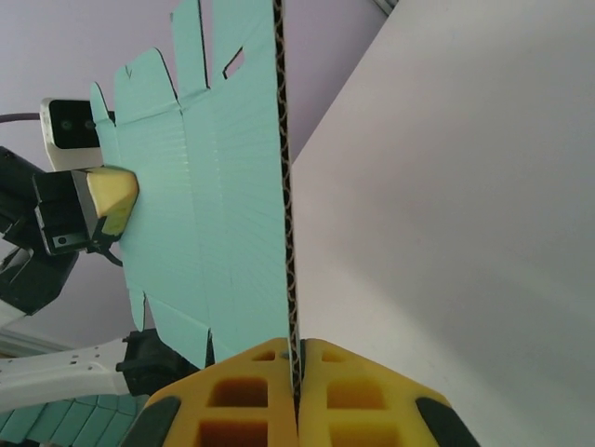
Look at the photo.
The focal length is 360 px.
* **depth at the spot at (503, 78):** 41.2 centimetres
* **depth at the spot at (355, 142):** 62.0 centimetres
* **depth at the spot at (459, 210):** 37.4 centimetres
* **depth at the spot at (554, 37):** 38.2 centimetres
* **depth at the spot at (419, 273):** 37.6 centimetres
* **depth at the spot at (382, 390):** 6.8 centimetres
